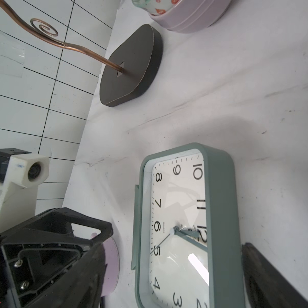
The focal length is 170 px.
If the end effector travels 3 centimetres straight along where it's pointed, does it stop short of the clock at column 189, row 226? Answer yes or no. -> yes
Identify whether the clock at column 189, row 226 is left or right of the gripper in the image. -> right
